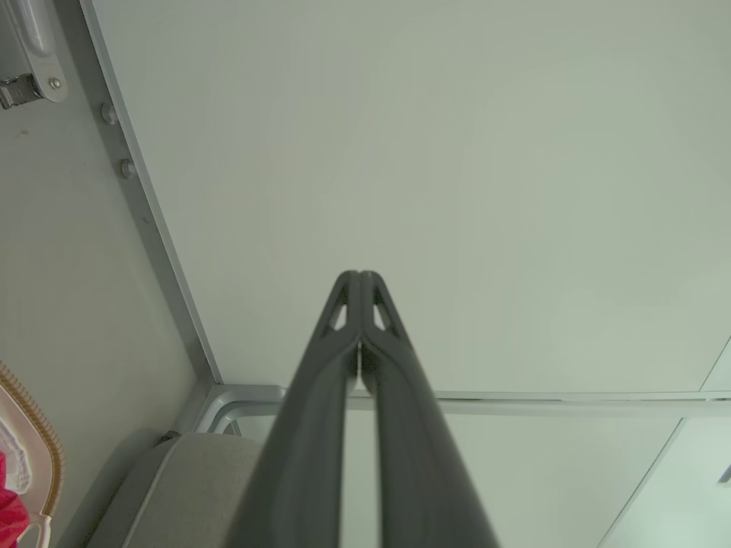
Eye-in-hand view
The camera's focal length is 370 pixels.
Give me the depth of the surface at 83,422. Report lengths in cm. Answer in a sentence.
The distance between the lens and the surface at 83,422 is 59.5 centimeters.

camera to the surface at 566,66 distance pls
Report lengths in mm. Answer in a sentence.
From the lens, the surface at 566,66 is about 506 millimeters away.

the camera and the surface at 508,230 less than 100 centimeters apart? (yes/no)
Yes

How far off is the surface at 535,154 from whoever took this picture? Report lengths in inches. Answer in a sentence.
The camera is separated from the surface at 535,154 by 22.7 inches.

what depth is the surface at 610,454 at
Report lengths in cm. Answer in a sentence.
The surface at 610,454 is at a depth of 98.8 centimeters.

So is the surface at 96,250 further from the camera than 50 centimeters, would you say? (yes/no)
Yes

